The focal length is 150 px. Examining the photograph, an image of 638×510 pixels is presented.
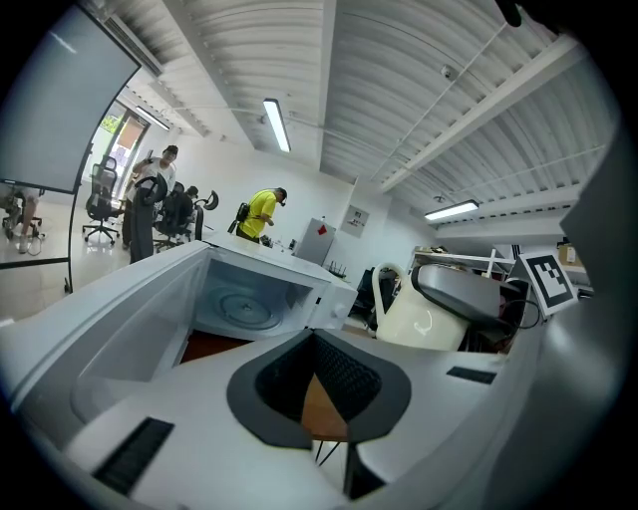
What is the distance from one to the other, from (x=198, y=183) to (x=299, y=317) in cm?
424.6

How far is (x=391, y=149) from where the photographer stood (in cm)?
195.0

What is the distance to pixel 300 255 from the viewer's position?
2.761m

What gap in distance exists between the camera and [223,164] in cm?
300.9

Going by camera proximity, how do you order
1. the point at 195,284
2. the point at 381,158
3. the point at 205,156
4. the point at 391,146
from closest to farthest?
the point at 195,284
the point at 391,146
the point at 381,158
the point at 205,156

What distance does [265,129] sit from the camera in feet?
8.195

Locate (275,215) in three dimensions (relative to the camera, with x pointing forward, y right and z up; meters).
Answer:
(3.203, -0.916, 0.813)

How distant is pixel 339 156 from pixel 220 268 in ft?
10.264

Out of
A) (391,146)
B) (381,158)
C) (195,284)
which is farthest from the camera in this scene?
(381,158)

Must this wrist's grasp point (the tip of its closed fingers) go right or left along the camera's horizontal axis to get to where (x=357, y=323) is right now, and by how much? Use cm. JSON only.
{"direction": "right", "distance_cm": 75.3}

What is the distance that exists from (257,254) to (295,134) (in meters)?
3.056

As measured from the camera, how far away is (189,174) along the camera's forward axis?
2.898 m

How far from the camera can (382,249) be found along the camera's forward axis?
3.261m

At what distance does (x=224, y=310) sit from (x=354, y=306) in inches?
122.52

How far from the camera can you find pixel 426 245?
11.209 feet

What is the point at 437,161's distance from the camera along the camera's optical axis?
170.0 cm

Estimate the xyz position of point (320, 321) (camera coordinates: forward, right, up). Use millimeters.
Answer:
(432, 10, -209)

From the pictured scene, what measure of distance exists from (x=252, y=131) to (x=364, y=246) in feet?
11.575

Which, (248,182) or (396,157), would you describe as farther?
(248,182)

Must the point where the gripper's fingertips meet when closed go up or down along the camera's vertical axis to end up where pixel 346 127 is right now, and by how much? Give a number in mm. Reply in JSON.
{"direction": "up", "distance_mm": 1949}

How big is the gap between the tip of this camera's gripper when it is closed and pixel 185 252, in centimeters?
22.7

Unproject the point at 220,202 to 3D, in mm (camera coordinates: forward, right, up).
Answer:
(3048, -2229, 1153)

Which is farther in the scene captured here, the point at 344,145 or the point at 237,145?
the point at 237,145

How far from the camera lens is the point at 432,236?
11.266 feet

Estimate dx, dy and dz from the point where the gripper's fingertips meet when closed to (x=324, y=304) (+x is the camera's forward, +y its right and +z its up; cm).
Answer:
(32.0, 1.3, -10.0)

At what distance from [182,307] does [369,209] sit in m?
3.392

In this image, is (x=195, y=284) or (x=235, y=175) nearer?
(x=195, y=284)
